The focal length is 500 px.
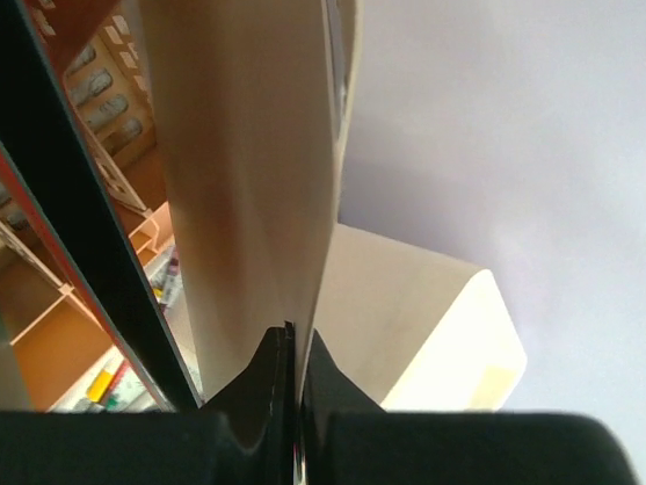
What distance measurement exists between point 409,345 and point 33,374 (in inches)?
11.62

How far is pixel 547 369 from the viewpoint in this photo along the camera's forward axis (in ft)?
2.067

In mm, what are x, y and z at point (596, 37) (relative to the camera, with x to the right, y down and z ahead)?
(195, -146, 367)

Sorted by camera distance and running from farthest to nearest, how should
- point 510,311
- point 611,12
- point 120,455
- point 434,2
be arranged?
1. point 510,311
2. point 434,2
3. point 611,12
4. point 120,455

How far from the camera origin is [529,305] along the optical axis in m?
0.581

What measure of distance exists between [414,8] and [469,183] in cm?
18.0

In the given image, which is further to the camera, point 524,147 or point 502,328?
point 502,328

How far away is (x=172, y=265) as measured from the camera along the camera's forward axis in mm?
507

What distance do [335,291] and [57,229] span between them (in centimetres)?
34.1

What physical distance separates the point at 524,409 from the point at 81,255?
0.731 m

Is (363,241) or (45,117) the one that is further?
(363,241)

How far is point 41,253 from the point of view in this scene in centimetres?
34.9

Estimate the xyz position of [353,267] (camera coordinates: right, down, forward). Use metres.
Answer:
(0.026, 0.022, 0.445)

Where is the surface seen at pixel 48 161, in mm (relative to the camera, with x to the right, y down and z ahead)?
(-58, -17, 103)

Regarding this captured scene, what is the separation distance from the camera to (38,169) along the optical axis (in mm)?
103

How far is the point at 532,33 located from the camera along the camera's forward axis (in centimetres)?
39.2

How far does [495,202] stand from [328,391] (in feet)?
1.540

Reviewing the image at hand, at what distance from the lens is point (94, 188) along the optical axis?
10.8 cm

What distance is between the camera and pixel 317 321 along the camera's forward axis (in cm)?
43.2

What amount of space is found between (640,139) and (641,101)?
0.032m

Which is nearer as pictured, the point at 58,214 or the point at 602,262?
the point at 58,214

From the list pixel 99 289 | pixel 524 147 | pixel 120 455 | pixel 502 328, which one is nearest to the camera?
pixel 120 455

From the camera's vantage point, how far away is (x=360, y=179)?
63.0cm
